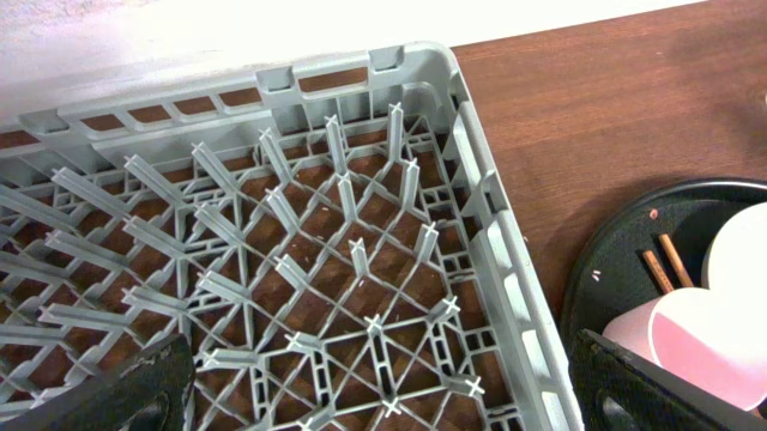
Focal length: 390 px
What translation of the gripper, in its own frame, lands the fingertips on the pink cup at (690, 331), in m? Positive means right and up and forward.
(0.214, -0.117, 0.135)
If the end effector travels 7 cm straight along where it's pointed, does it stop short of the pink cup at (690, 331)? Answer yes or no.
yes
